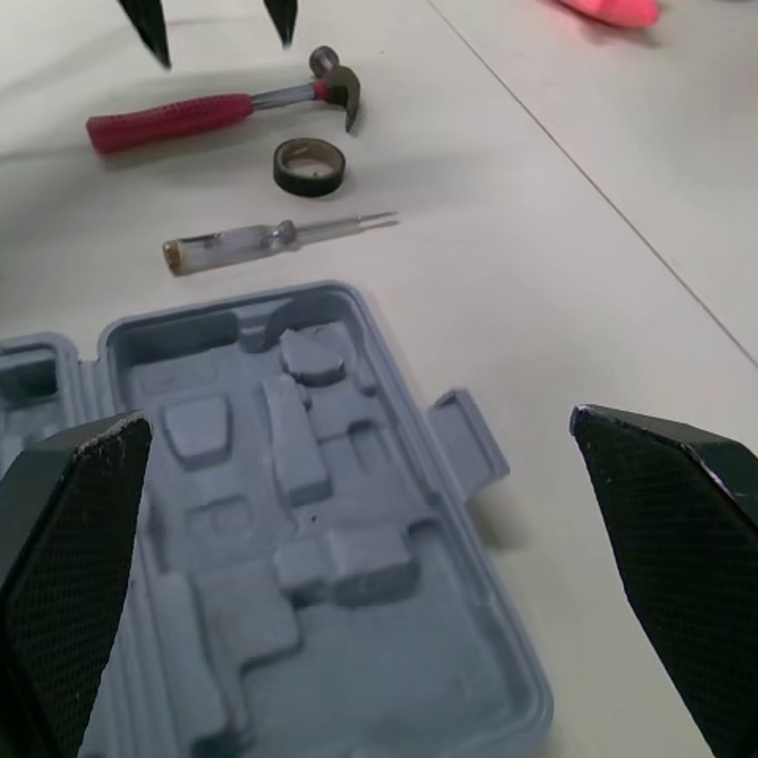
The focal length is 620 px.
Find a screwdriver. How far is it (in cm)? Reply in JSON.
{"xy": [247, 243], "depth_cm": 31.7}
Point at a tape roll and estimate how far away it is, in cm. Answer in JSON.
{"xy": [299, 153], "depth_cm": 36.2}
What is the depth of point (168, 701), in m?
0.185
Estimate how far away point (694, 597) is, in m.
0.072
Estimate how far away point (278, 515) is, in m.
0.232
